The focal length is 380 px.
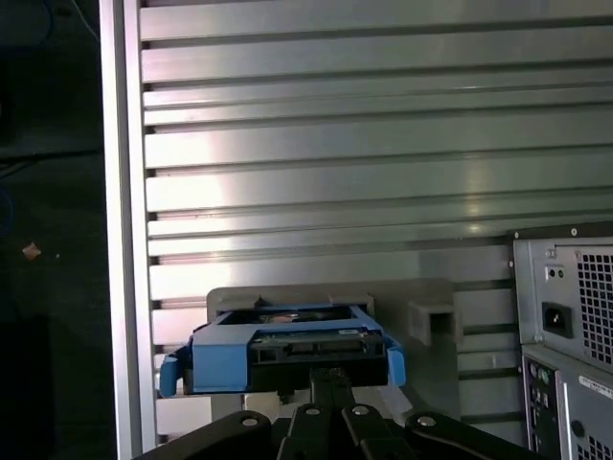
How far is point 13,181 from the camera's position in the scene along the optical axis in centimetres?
113.9

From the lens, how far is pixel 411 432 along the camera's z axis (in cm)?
10.3

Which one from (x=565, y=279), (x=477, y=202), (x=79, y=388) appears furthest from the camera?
(x=79, y=388)

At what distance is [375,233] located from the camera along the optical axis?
34.1 centimetres

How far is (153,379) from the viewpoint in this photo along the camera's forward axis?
13.21 inches

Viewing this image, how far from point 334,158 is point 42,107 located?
1.206 metres

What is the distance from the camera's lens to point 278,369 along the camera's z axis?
0.604 ft

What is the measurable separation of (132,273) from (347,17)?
305 millimetres

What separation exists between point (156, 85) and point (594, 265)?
38.5 cm

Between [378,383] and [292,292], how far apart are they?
16.1cm

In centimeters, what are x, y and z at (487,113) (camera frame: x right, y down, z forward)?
(16.6, -11.1, 34.5)

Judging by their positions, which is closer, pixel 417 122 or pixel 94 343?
pixel 417 122

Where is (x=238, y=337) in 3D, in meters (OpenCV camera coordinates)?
(-0.035, 0.053, 0.195)

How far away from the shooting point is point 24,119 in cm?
114.9

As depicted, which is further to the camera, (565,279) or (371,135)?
(371,135)

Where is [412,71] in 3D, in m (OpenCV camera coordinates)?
(0.097, -0.150, 0.346)

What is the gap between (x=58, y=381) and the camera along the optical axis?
1.105 metres

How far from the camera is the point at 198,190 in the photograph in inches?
13.43

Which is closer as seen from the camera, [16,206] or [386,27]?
[386,27]

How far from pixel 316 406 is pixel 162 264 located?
0.866 feet

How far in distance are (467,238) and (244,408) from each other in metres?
0.245

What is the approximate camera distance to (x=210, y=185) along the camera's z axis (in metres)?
0.341

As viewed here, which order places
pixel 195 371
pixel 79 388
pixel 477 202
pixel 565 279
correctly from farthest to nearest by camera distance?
pixel 79 388 > pixel 477 202 > pixel 565 279 > pixel 195 371
